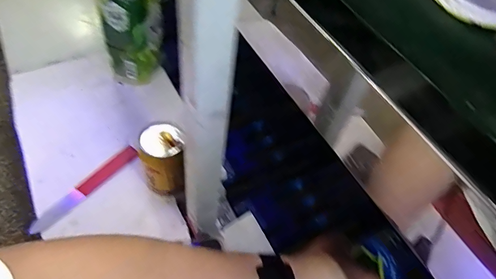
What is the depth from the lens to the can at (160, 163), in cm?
51.3
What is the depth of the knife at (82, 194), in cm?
53.2
